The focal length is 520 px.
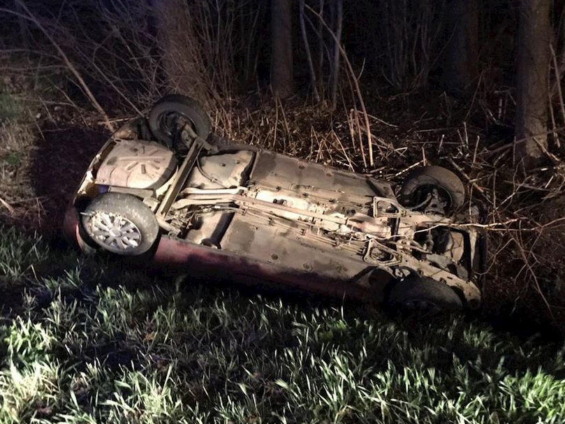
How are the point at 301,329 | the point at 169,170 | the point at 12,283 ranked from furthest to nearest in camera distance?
the point at 169,170 → the point at 12,283 → the point at 301,329

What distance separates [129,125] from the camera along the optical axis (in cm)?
546

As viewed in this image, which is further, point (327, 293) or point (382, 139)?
point (382, 139)

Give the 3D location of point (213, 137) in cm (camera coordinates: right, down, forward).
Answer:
(-71, -77, 546)

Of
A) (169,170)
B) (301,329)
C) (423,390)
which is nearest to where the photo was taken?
(423,390)

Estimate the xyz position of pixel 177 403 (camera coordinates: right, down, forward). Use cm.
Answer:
(-56, 103, 283)

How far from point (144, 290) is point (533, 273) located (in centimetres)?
353

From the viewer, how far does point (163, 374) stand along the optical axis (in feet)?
10.3

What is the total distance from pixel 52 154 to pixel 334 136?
12.3 feet

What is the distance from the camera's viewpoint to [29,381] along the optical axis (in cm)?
308

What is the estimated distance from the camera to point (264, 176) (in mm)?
4998

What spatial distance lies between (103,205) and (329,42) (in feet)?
16.3

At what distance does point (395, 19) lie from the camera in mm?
7676

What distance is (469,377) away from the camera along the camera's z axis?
2.94 metres

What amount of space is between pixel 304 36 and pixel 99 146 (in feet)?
10.7

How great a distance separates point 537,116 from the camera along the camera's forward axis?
5.62 m

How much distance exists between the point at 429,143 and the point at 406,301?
9.65ft

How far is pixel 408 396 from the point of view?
2790mm

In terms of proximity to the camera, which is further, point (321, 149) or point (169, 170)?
point (321, 149)

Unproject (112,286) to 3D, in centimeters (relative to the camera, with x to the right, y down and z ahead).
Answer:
(-135, 59, 420)

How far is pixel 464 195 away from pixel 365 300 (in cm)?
164

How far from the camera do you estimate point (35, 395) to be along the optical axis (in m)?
3.04
